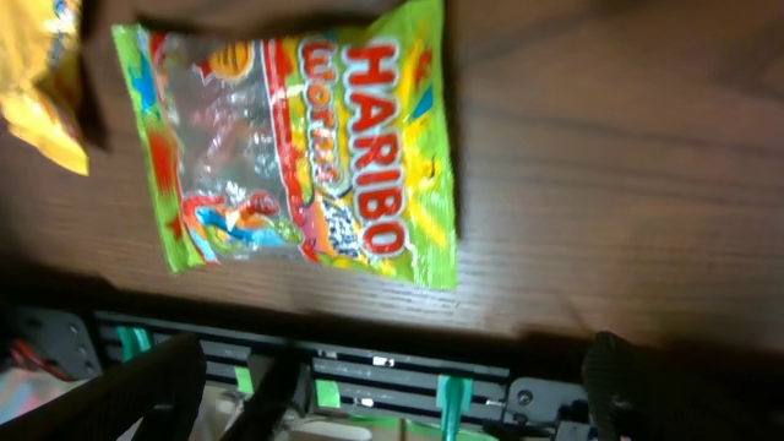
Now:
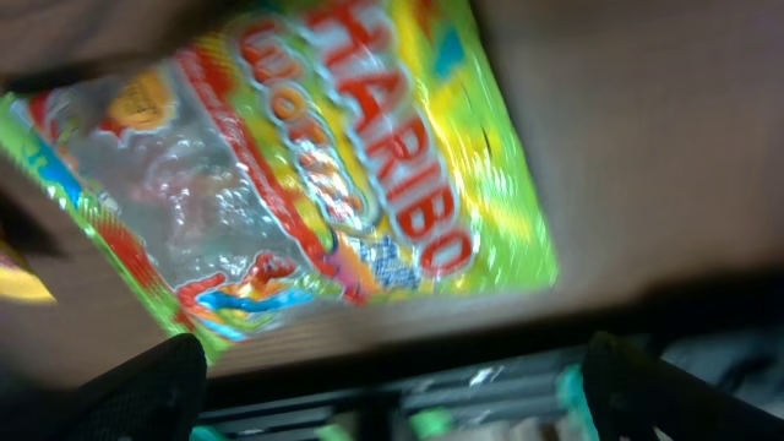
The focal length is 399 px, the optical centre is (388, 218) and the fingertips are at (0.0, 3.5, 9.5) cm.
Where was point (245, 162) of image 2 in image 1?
[276, 121]
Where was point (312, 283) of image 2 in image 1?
[284, 228]
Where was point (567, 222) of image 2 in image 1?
[477, 253]
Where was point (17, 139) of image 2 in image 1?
[129, 53]
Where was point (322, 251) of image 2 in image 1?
[301, 203]
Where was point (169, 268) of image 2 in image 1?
[190, 177]
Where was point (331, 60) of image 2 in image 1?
[352, 79]
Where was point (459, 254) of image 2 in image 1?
[394, 242]
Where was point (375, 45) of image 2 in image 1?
[382, 81]
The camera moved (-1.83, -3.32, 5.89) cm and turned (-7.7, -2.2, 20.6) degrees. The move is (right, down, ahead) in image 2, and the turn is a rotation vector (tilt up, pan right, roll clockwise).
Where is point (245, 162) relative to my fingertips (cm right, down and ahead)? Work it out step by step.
Match in image 1: (276, 121)
Lens distortion: small
Corrected for the turn = (276, 121) rotated by (7.7, 2.2, -20.6) degrees = (251, 110)
Shift in y = 110 - 162 = -52 px
Pixels from centre = 110 - 218 = -108 px
Depth = (focal length * move down - pixels from centre * move ahead) / shift = (399 * (-3.32) - (-108) * 5.89) / (-52) = (-1324.68 - (-636.12)) / (-52) = -688.56 / (-52) = 13.2 cm
Right of the camera = (x - centre x) * depth / focal length = (245 - 388) * 13.2 / 399 = -4.7 cm
Down from the camera = (y - centre y) * depth / focal length = (162 - 218) * 13.2 / 399 = -1.9 cm
Offset = (right, down, depth) - fingertips = (-4.7, -1.9, 13.2) - (0.0, 3.5, 9.5) = (-4.7, -5.4, 3.7) cm
Between the fingers? no
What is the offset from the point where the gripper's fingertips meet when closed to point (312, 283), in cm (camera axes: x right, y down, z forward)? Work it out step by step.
Match in image 1: (284, 228)
Lens distortion: small
Corrected for the turn = (284, 228) rotated by (7.7, 2.2, -20.6) degrees = (300, 209)
Shift in y = 209 - 283 = -74 px
Pixels from centre = 209 - 218 = -9 px
Depth = (focal length * move down - pixels from centre * move ahead) / shift = (399 * (-3.32) - (-9) * 5.89) / (-74) = (-1324.68 - (-53.01)) / (-74) = -1271.67 / (-74) = 17.2 cm
Right of the camera = (x - centre x) * depth / focal length = (312 - 388) * 17.2 / 399 = -3.3 cm
Down from the camera = (y - centre y) * depth / focal length = (283 - 218) * 17.2 / 399 = 2.8 cm
Offset = (right, down, depth) - fingertips = (-3.3, 2.8, 17.2) - (0.0, 3.5, 9.5) = (-3.3, -0.7, 7.7) cm
Between the fingers? no
